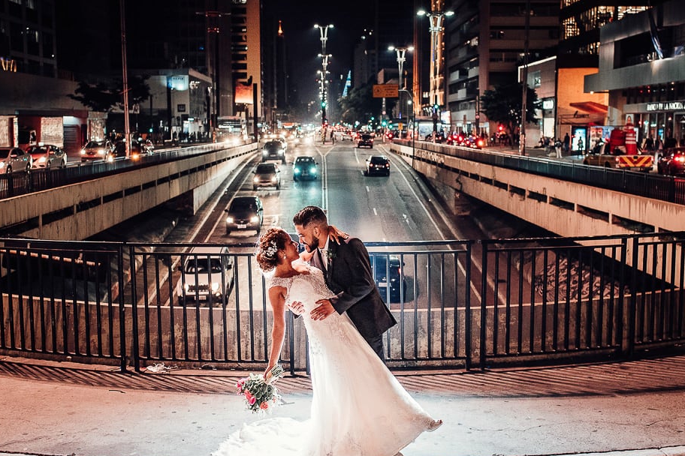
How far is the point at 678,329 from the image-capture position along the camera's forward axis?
30.5ft

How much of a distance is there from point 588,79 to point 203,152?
34.0 meters

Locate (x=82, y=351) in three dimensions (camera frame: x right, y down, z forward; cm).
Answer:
(-297, 141, 944)

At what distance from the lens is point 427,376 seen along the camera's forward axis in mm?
8235

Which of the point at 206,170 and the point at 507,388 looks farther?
the point at 206,170

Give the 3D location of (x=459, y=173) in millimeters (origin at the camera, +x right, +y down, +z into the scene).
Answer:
(7882, -3674, 56322)

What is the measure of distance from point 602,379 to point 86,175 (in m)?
29.5

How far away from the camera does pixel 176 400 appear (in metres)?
7.49

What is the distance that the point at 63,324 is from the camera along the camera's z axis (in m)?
8.94

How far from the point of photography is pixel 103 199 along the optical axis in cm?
3610

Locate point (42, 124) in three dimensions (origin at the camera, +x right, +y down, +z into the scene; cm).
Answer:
(-2610, -905, 7212)

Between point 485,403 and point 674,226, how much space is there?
1727 centimetres

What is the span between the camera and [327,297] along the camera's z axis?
5953mm

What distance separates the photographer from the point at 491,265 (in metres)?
38.4

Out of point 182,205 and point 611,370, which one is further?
point 182,205

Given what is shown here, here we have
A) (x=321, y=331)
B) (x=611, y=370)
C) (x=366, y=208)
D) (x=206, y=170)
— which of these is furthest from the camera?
(x=206, y=170)

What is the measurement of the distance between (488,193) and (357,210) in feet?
27.2

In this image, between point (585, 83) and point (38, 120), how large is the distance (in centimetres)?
4772

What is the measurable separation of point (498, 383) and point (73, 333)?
4.76m

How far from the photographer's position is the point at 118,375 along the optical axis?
8.38m

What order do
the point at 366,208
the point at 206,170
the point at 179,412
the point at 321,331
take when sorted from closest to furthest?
the point at 321,331 → the point at 179,412 → the point at 366,208 → the point at 206,170

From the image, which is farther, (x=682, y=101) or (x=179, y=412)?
(x=682, y=101)

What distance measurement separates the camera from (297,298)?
5.87 meters
